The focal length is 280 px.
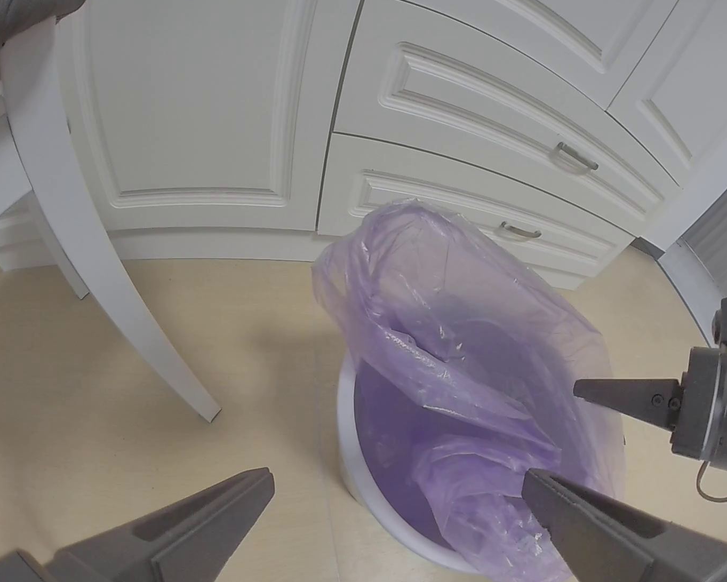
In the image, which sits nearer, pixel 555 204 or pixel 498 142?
pixel 498 142

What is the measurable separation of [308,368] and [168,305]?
27.6cm

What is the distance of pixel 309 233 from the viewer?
0.504 metres

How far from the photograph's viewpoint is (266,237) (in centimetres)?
49.9

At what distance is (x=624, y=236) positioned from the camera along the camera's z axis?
54.1 cm

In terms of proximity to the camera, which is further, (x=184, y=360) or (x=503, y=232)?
(x=503, y=232)

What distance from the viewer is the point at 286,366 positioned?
0.411m

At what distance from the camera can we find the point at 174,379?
9.34 inches

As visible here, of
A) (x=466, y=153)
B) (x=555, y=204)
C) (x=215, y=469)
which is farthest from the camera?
(x=555, y=204)

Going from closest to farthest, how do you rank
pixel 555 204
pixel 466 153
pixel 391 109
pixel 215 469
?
pixel 215 469 → pixel 391 109 → pixel 466 153 → pixel 555 204

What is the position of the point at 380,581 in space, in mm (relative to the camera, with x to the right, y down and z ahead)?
(9, 362, 231)

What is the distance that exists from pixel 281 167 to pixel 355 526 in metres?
0.508

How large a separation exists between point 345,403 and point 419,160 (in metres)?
0.379

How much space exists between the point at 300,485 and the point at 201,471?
0.133 meters

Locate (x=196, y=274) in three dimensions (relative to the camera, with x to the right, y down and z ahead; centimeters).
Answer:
(-31.4, -3.8, 48.9)

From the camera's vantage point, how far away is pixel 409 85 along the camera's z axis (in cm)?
31.9

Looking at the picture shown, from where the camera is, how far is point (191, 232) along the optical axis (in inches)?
18.12

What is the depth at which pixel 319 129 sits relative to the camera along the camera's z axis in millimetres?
359

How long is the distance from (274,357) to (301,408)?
0.305ft

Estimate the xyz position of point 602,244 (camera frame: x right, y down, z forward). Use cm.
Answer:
(61.1, -14.7, 56.5)

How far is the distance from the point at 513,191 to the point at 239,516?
0.557 meters

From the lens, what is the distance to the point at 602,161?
1.268ft

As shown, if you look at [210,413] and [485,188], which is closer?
[210,413]
